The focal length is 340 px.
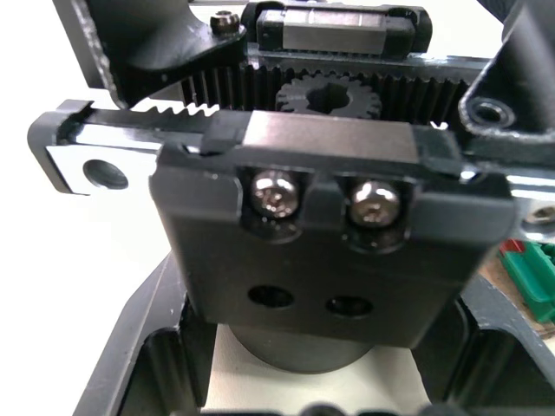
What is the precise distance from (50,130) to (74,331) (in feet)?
0.180

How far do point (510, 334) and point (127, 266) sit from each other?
94mm

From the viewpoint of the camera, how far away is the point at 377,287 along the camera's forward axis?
0.051m

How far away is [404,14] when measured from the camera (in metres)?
0.068

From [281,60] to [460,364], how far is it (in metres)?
0.069

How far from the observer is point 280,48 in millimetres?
69

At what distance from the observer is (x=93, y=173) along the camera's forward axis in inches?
2.40

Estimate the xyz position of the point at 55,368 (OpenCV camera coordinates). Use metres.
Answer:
(-0.051, 0.038, 0.080)

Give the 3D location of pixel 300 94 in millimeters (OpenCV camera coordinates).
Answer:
(4, -20, 61)

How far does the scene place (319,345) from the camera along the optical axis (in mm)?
80

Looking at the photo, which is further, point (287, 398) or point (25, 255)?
point (25, 255)

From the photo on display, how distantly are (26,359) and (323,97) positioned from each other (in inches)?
3.59

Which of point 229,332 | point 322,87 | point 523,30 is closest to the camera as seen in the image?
point 523,30

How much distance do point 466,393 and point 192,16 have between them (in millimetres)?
89

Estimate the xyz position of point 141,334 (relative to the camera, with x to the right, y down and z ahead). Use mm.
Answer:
(-24, 23, 60)

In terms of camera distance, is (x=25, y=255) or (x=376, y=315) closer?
(x=376, y=315)

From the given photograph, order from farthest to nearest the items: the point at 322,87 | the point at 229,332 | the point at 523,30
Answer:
the point at 229,332 → the point at 322,87 → the point at 523,30

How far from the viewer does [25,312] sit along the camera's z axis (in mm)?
91

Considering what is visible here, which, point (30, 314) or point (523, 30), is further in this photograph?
point (30, 314)

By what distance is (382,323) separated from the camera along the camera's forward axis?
5.6 cm

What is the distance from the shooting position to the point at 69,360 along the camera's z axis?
80mm

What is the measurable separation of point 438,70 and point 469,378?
0.060 m

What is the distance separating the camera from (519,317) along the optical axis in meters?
0.062
